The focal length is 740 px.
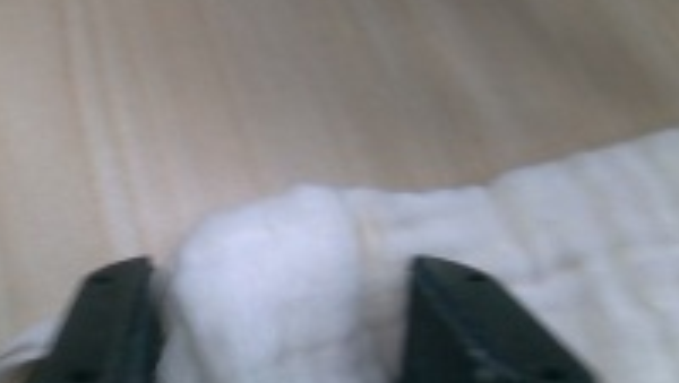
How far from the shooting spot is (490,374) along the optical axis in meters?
0.07

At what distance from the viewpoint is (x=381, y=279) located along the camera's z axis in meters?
0.10

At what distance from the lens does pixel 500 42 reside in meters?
0.15

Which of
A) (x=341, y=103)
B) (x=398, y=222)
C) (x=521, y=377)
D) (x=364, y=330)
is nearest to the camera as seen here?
(x=521, y=377)

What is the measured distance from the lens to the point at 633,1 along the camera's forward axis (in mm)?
159

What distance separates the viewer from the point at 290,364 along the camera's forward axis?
0.09m

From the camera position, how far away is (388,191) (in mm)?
130

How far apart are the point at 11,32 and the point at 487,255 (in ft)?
0.32

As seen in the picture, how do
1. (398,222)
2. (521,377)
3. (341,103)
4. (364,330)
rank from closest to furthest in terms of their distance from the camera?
(521,377) → (364,330) → (398,222) → (341,103)

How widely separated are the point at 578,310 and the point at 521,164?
3.4cm

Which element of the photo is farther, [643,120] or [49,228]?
[643,120]

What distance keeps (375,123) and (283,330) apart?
5.4 cm

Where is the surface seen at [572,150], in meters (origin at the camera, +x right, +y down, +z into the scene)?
(0.040, -0.007, 0.139)

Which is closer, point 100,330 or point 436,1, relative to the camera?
point 100,330

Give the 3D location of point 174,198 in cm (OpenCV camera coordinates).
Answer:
(-2.8, 0.1, 12.5)

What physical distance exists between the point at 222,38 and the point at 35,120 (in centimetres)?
3.9

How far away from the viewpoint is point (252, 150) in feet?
0.43

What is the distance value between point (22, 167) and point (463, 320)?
0.271 feet

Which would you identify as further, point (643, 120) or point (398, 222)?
point (643, 120)

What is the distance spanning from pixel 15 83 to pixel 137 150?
28 mm

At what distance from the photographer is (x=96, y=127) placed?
130mm

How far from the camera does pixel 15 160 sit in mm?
124

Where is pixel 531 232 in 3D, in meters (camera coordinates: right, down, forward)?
(0.031, 0.007, 0.129)
